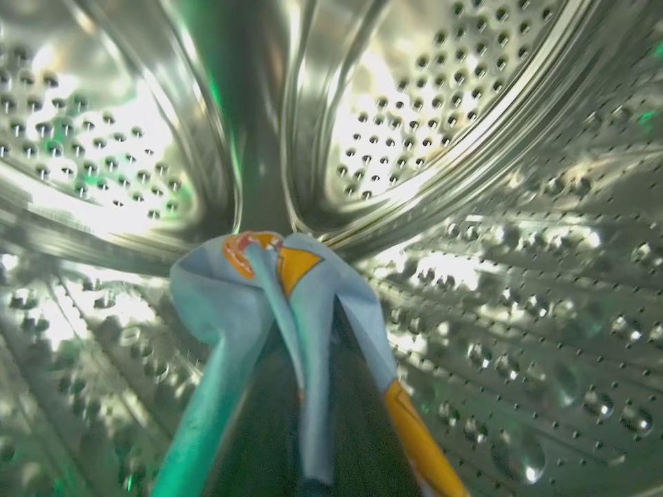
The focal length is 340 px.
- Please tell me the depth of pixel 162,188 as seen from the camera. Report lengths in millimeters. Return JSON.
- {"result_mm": 271}
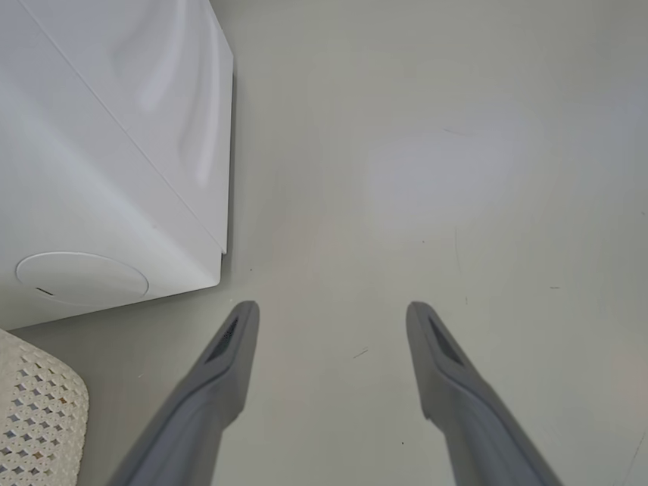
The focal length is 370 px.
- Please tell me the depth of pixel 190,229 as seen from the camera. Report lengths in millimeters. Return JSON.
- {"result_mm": 310}
